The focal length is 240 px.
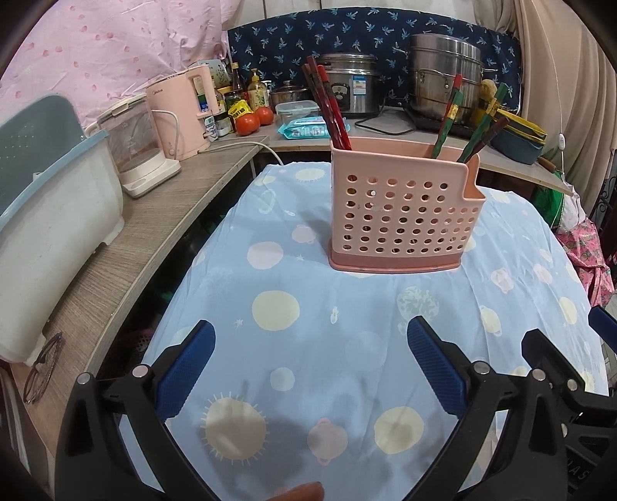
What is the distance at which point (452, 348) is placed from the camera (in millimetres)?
77

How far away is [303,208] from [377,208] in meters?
0.175

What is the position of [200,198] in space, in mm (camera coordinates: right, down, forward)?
(-184, -87, 366)

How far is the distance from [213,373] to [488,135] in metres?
0.353

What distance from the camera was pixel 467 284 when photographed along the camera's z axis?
25.5cm

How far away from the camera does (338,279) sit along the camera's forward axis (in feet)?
0.912

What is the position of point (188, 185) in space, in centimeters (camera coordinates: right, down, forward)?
(-23.9, -12.8, 41.3)

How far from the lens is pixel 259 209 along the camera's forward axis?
1.274 ft

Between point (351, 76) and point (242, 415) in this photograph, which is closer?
point (242, 415)

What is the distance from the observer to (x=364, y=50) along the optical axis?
0.760 m

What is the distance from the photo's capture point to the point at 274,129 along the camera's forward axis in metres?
0.734

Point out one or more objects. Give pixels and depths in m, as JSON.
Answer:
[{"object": "pink perforated utensil holder", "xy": [403, 216], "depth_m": 0.229}]

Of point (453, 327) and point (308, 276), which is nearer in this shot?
point (453, 327)

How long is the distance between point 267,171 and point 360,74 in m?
0.531

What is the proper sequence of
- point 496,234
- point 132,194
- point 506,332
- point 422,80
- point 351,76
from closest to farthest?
point 506,332, point 496,234, point 132,194, point 422,80, point 351,76

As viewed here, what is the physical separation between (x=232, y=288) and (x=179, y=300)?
0.075 m

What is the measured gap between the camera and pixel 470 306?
0.231m

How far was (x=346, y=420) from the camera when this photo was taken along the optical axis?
166mm
